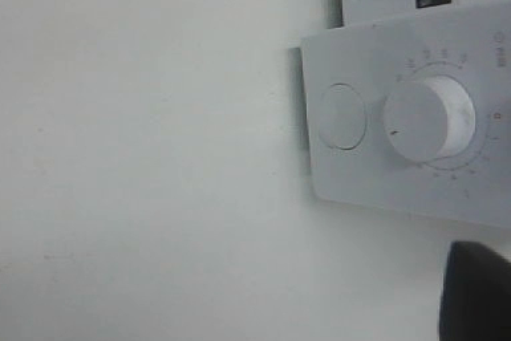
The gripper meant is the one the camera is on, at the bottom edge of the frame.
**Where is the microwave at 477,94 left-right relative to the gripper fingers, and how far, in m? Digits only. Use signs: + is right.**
0.105

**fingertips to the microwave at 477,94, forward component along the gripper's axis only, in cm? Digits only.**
16.9

